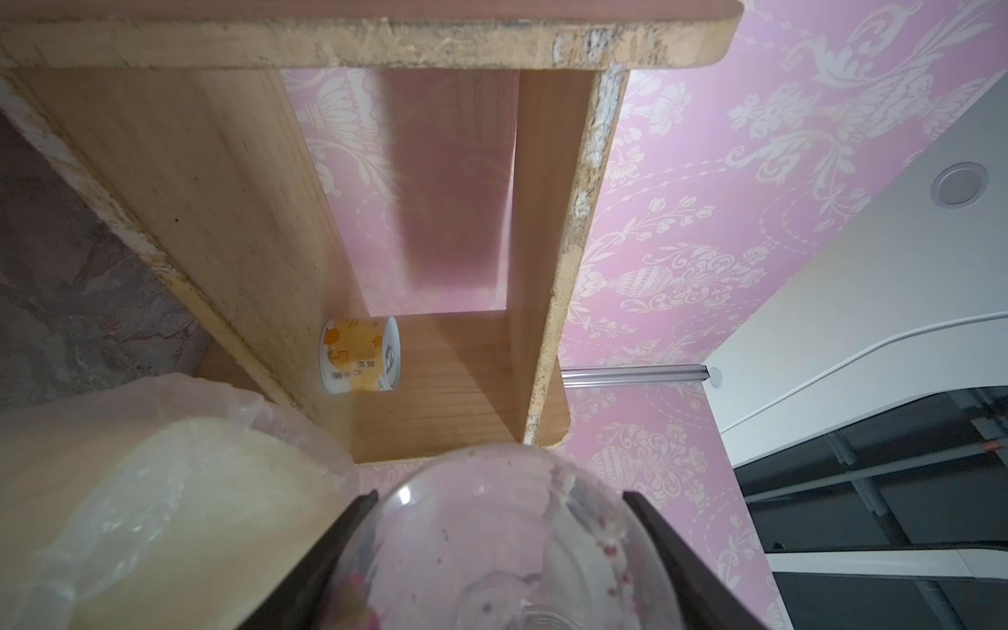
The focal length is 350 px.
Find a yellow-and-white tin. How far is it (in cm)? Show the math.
Pixel: (358, 346)
Edge pixels: (357, 319), (361, 389)
Span in the image = sqrt((361 - 357)^2 + (389 - 319)^2) = 70 px
Real span ≈ 6.7 cm
Depth = focal length * real span / span in the image = 350 * 6.7 / 70 = 33.5 cm
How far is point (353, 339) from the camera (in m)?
0.349
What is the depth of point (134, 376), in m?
0.377
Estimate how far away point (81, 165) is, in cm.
13.9
